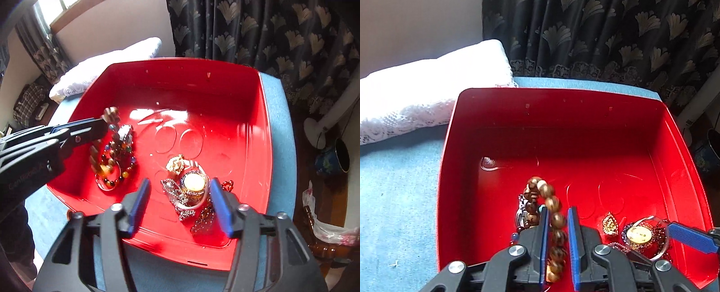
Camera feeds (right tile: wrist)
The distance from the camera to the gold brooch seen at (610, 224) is 19.2 centimeters.
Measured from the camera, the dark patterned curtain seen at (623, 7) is 58.4 centimeters away.
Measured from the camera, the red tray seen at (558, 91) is 20.9 centimeters away.
